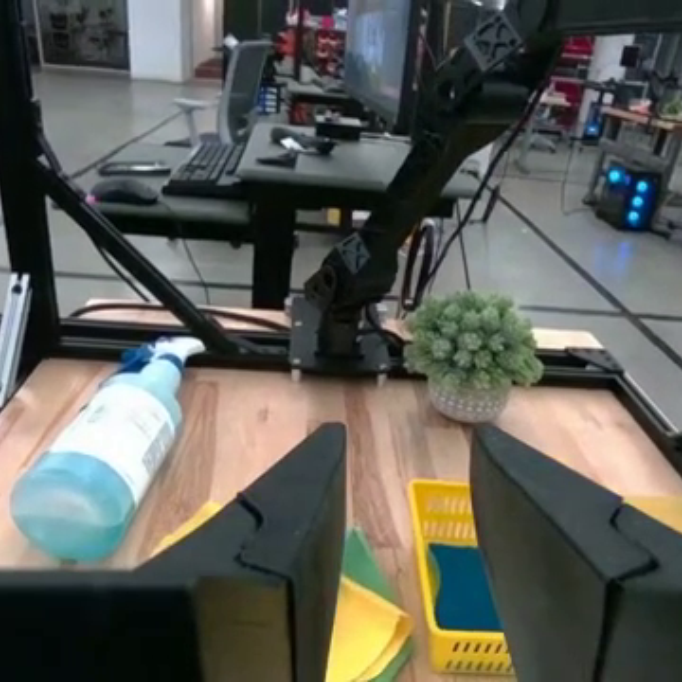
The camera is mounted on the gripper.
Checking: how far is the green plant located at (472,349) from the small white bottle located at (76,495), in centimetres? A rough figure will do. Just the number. 39
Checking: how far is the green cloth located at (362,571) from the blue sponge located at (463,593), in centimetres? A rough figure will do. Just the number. 8
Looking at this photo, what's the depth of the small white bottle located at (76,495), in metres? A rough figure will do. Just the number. 0.45
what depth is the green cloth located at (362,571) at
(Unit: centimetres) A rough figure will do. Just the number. 49
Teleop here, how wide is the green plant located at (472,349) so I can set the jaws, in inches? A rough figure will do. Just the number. 5
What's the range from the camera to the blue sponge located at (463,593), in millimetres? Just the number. 476
